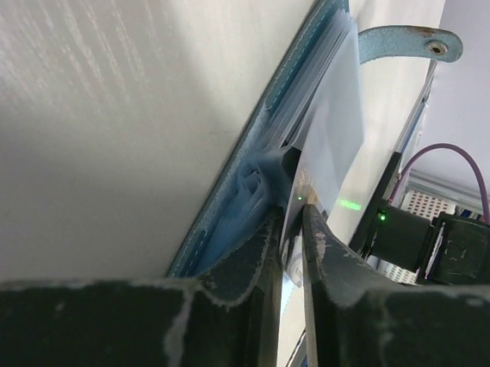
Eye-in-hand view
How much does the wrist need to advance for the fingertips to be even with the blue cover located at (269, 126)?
Roughly 8 mm
